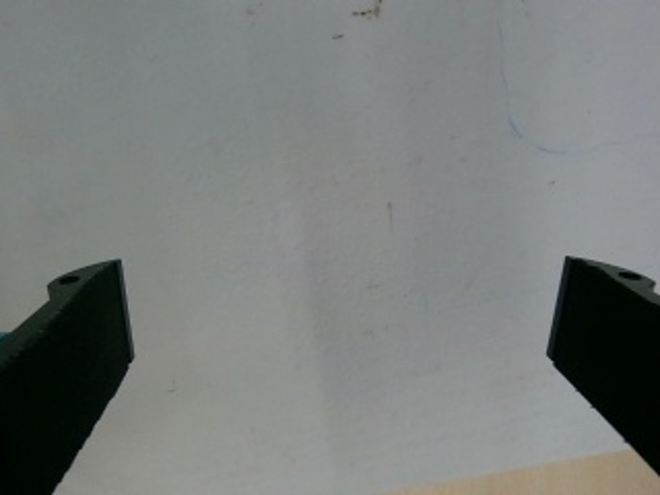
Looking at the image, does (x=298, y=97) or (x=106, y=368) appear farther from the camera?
(x=298, y=97)

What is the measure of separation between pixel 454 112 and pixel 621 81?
8.2 centimetres

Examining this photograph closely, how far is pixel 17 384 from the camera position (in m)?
0.06

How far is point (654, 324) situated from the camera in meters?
0.08

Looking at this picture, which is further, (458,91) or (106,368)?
(458,91)

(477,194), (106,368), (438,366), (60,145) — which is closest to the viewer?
(106,368)

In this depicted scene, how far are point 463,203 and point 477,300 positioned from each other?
0.184 feet

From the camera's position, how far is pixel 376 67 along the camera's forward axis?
0.700ft

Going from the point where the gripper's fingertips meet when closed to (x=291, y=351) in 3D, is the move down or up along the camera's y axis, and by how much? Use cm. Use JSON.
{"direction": "down", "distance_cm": 5.2}

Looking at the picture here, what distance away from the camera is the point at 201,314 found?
0.24 meters

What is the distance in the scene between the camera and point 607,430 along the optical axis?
11.41 inches

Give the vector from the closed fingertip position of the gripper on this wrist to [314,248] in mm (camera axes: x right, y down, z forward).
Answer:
(-7, -6, 123)

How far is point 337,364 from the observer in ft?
0.84

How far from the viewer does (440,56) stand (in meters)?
0.22

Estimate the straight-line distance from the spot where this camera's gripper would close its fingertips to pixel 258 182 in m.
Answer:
0.12

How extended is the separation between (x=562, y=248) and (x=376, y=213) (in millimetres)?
103

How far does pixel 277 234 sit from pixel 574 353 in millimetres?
159

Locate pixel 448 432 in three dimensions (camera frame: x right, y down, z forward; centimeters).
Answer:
(7.1, 11.2, 27.8)

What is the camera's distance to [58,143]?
20.6 centimetres

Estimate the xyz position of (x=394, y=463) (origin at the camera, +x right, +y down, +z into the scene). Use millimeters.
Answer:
(40, 133, 281)

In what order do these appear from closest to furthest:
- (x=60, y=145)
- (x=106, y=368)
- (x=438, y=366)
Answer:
(x=106, y=368)
(x=60, y=145)
(x=438, y=366)

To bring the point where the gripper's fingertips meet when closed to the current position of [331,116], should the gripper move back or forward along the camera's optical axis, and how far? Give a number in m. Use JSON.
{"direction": "forward", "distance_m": 0.105}

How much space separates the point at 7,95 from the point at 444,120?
20.9 cm

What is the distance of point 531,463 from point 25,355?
309 mm

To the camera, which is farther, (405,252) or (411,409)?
(411,409)

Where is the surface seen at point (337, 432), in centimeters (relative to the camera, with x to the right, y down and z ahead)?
(0.4, 11.1, 27.0)

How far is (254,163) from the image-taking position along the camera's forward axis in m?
0.22
